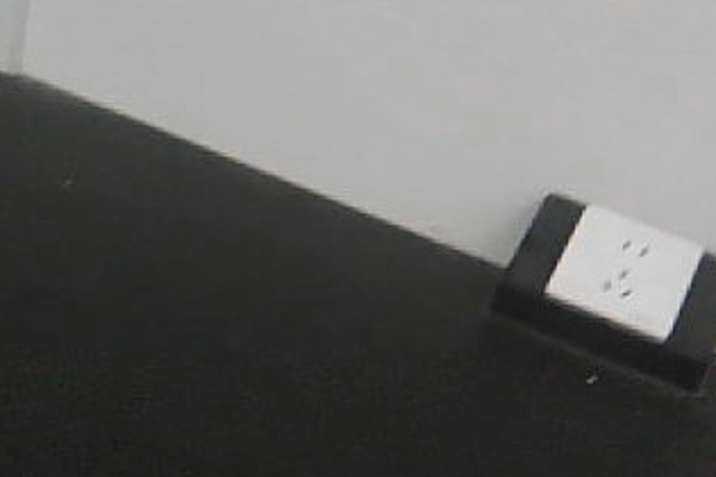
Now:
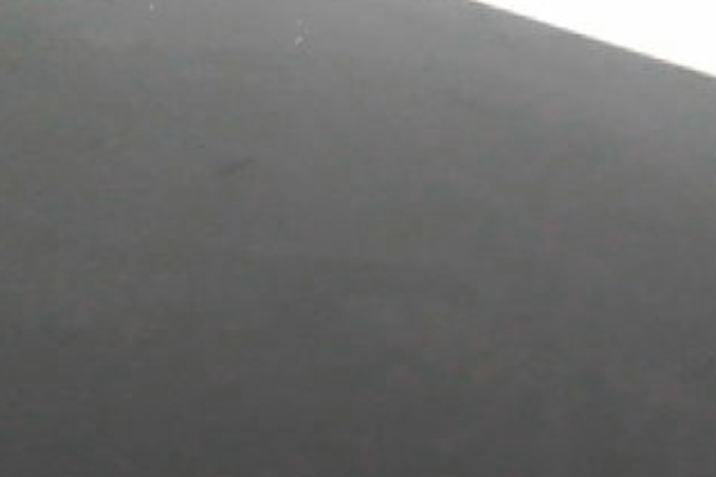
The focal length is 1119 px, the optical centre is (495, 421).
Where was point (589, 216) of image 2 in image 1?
[328, 351]
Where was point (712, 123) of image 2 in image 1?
[422, 276]
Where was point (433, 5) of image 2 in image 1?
[183, 156]
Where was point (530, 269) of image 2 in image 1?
[283, 394]
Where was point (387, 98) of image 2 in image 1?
[151, 241]
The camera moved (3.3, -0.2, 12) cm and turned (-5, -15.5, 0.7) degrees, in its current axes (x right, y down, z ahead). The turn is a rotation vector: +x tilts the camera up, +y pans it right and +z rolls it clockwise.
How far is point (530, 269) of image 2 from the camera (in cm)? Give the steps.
Match in image 1: (283, 394)
Lens distortion: small
Corrected for the turn = (283, 394) rotated by (5, 15.5, -0.7) degrees = (587, 297)
Shift in x = 587 − 530 = 57 px
Pixels from centre = 587 − 495 = 92 px
Depth = (focal length × move right − pixels from centre × move ahead) ÷ shift = (1119 × 3.3 − 92 × 12) ÷ 57 = (3692.7 − 1104) ÷ 57 = 2588.7 ÷ 57 = 45.4 cm
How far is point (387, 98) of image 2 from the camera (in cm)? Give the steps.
Match in image 1: (151, 241)
Lens distortion: small
Corrected for the turn = (151, 241) rotated by (5, 15.5, -0.7) degrees = (458, 151)
Shift in x = 458 − 387 = 71 px
Pixels from centre = 458 − 495 = -37 px
Depth = (focal length × move right − pixels from centre × move ahead) ÷ shift = (1119 × 3.3 − (-37) × 12) ÷ 71 = (3692.7 − (-444)) ÷ 71 = 4136.7 ÷ 71 = 58.3 cm
